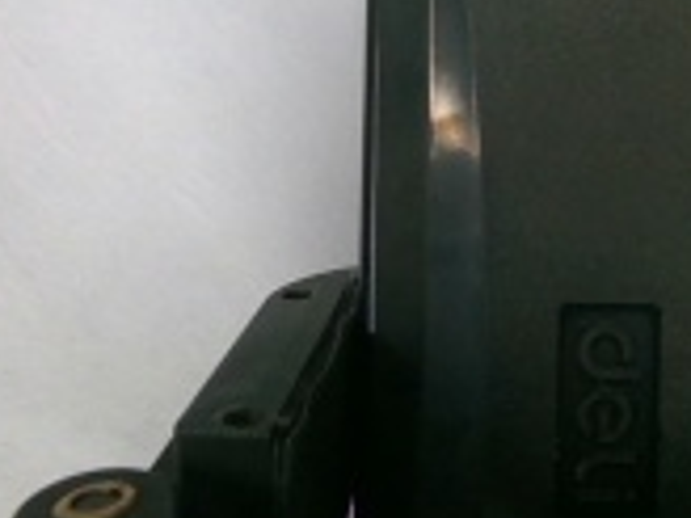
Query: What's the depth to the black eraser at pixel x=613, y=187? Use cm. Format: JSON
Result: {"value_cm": 7.6}
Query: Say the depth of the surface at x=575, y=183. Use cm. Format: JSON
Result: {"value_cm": 7.6}
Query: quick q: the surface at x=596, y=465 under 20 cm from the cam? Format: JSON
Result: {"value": true}
